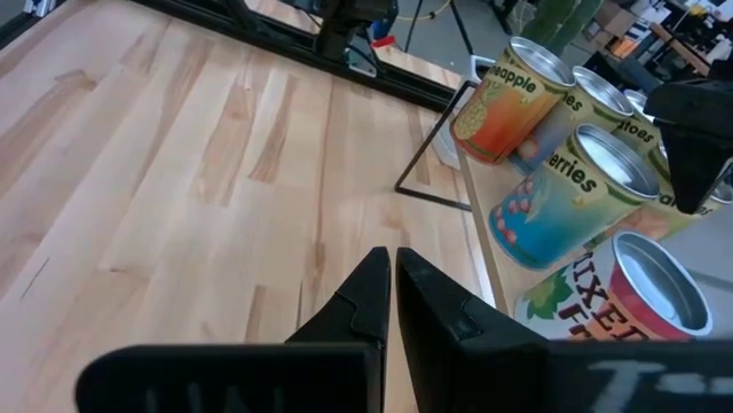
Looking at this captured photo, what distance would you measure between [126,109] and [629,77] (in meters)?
3.88

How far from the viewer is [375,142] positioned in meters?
0.57

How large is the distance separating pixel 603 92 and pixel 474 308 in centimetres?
36.3

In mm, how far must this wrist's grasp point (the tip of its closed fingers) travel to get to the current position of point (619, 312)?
157

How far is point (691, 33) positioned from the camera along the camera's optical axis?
3.16m

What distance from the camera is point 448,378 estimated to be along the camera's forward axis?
63 millimetres

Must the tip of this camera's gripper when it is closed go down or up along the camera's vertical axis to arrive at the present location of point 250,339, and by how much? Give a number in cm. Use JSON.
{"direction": "down", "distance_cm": 9.6}

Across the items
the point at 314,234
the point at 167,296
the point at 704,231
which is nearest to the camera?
the point at 167,296

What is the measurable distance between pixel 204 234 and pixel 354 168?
0.724ft

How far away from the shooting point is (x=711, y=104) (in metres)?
0.21

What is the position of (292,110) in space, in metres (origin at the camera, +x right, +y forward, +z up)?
(-0.103, 0.539, 0.137)

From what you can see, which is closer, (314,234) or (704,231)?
(314,234)

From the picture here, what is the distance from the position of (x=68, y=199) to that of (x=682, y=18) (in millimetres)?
4627

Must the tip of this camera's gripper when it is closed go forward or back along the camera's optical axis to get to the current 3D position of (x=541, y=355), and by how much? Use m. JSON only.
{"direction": "back", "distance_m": 0.072}

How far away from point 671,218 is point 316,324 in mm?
327

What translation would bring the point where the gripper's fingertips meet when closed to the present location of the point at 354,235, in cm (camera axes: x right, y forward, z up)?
(-2.3, 33.2, -1.6)

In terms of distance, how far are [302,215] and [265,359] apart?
0.40 m

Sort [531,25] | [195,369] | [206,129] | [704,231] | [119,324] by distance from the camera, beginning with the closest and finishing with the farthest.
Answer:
[195,369], [119,324], [206,129], [531,25], [704,231]

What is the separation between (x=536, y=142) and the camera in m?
0.37

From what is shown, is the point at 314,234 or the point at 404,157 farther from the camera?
the point at 404,157

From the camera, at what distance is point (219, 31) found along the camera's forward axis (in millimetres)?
584

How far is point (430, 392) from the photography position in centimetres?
7.4

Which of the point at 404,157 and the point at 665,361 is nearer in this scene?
the point at 665,361

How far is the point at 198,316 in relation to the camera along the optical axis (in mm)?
319

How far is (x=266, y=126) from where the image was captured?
1.629 ft

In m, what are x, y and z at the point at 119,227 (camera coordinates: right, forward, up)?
(-0.222, 0.338, -0.019)

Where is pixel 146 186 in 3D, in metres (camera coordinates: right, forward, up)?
(-0.219, 0.373, 0.020)
